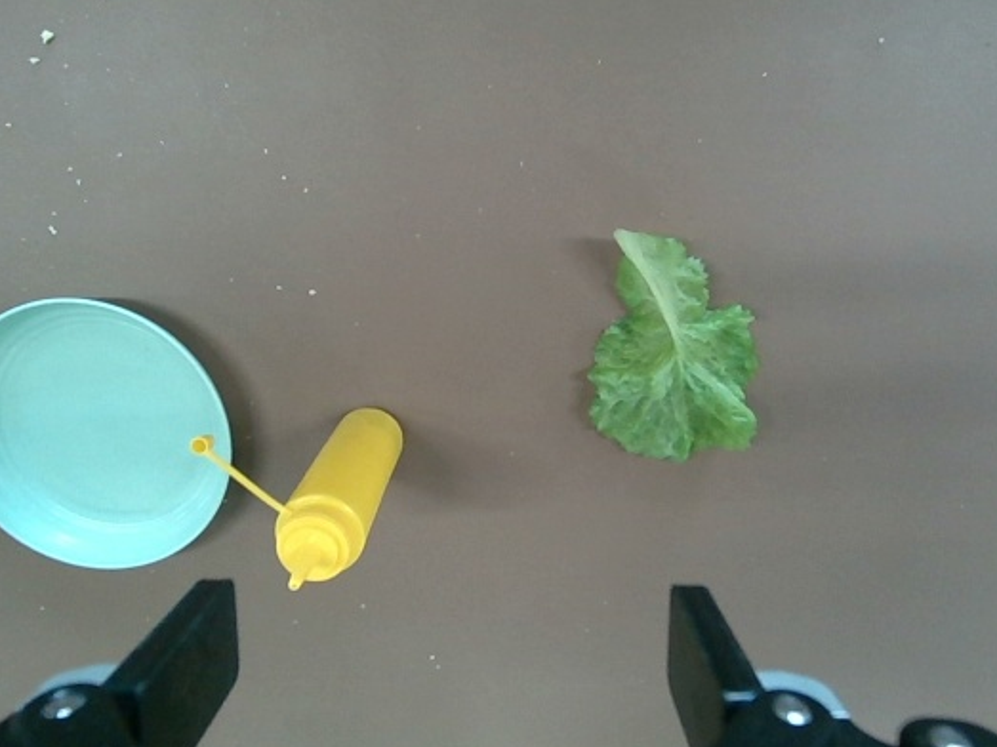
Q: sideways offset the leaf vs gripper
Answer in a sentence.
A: The lateral move that lines the hand up with the leaf is 0.124 metres right.
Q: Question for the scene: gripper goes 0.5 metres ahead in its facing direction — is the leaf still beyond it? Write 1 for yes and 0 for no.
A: 0
